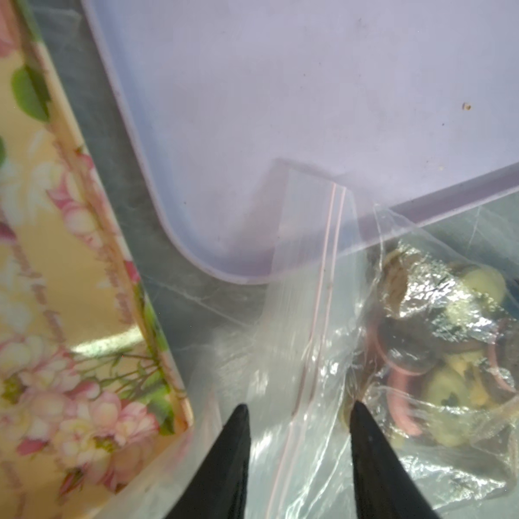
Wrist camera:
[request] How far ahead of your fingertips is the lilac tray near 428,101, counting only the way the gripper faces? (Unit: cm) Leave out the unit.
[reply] 8.9
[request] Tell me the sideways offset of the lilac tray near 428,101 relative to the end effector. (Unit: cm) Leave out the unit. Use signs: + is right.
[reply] 5.9
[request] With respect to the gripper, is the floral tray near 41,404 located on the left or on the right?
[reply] left
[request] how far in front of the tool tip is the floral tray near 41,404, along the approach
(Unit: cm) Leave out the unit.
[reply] 1.1
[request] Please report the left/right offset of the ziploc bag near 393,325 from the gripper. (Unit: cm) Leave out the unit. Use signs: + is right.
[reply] 4.4
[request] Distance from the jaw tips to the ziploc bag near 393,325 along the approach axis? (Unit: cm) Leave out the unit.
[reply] 4.8
